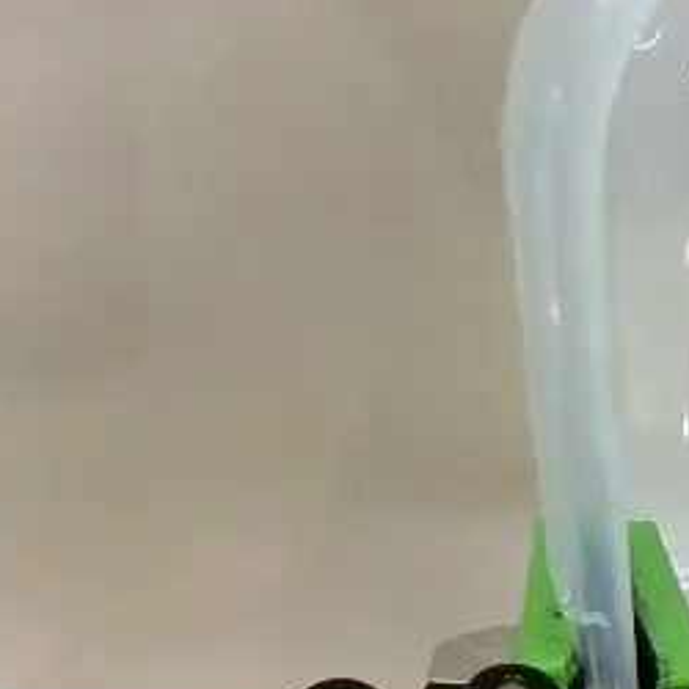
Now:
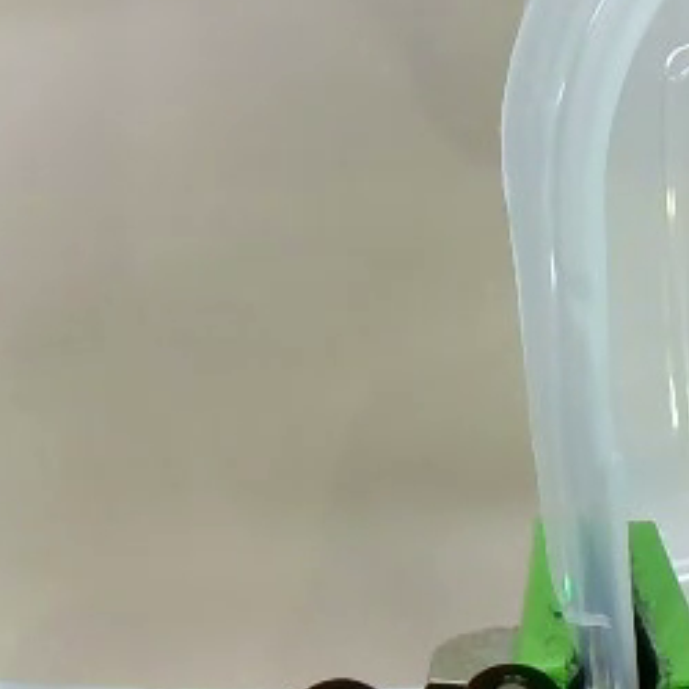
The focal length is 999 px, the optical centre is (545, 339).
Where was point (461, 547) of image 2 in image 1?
[487, 567]
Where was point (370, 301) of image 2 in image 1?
[396, 323]
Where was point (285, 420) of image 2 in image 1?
[307, 441]
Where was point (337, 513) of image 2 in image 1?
[360, 534]
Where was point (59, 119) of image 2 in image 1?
[70, 135]
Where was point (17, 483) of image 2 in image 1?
[32, 502]
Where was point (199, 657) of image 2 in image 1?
[219, 673]
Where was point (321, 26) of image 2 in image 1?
[345, 39]
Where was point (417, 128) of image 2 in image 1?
[446, 146]
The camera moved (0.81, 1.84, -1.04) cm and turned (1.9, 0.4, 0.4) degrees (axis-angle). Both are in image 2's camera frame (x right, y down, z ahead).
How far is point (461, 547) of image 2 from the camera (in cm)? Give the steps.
In image 1: (487, 567)
Lens distortion: small
Corrected for the turn = (487, 567) rotated by (-1.9, -0.4, -0.4) degrees = (481, 603)
Shift in y = 603 − 547 = 56 px
Pixels from centre = 603 − 339 = 264 px
Depth = (focal length × move down − pixels from centre × move ahead) / shift = (999 × 1.84 − 264 × (-1.04)) / 56 = (1838.16 − (-274.56)) / 56 = 2112.72 / 56 = 37.7 cm
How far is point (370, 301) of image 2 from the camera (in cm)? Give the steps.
In image 1: (396, 323)
Lens distortion: small
Corrected for the turn = (396, 323) rotated by (-1.9, -0.4, -0.4) degrees = (389, 357)
Shift in y = 357 − 301 = 56 px
Pixels from centre = 357 − 339 = 18 px
Depth = (focal length × move down − pixels from centre × move ahead) / shift = (999 × 1.84 − 18 × (-1.04)) / 56 = (1838.16 − (-18.72)) / 56 = 1856.88 / 56 = 33.2 cm
